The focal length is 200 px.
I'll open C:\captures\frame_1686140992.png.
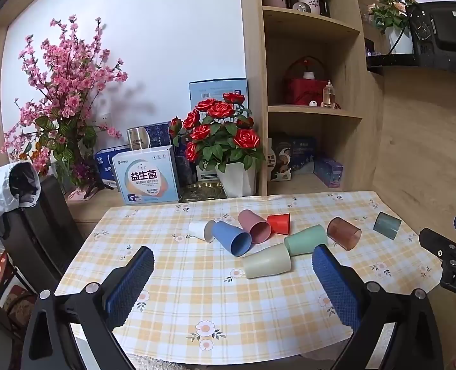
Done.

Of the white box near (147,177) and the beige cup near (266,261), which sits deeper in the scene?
Of the white box near (147,177) and the beige cup near (266,261), the more remote from the camera is the white box.
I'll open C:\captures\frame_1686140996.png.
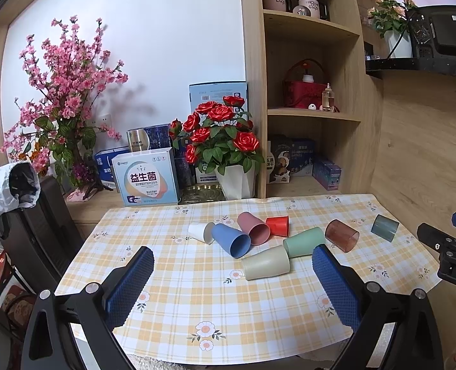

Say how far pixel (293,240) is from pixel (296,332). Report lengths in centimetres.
The estimated distance from pixel (296,332) to pixel (293,240) is 24.2 cm.
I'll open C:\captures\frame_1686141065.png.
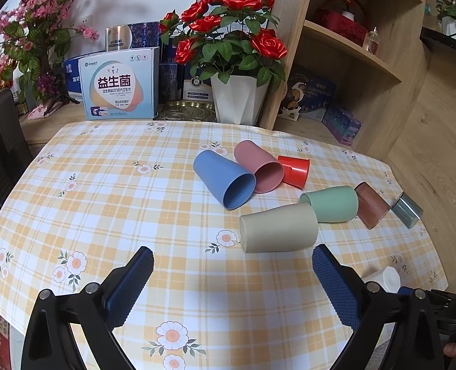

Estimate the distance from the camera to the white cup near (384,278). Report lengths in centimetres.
From the lens, the white cup near (384,278) is about 19.7 cm away.
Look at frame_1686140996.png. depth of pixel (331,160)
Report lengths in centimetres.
From the look of it, pixel (331,160) is 92.3 cm from the camera.
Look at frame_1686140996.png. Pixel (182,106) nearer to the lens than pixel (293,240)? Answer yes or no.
No
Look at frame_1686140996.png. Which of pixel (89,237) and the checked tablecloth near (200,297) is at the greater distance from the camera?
Of the two, pixel (89,237) and the checked tablecloth near (200,297), the farther is pixel (89,237).
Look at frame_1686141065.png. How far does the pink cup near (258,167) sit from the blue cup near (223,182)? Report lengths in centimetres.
From the blue cup near (223,182) to the pink cup near (258,167) it is 7.5 cm.
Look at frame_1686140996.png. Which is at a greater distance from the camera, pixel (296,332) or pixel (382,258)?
Of the two, pixel (296,332) and pixel (382,258), the farther is pixel (382,258).
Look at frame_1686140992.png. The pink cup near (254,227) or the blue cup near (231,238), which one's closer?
Comparing the blue cup near (231,238) and the pink cup near (254,227), the smaller distance from the camera belongs to the blue cup.
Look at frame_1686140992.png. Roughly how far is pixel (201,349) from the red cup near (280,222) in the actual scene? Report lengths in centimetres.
Going straight from pixel (201,349) to the red cup near (280,222) covers 39.9 cm.
